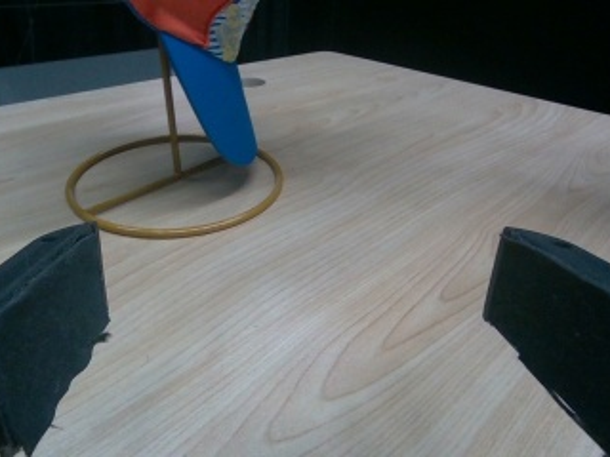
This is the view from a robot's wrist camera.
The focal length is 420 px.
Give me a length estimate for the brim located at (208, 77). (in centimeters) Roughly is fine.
8

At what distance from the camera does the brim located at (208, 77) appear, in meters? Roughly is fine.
0.25

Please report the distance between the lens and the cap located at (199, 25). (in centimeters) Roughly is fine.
24

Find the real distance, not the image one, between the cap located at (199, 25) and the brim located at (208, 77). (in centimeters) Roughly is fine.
3

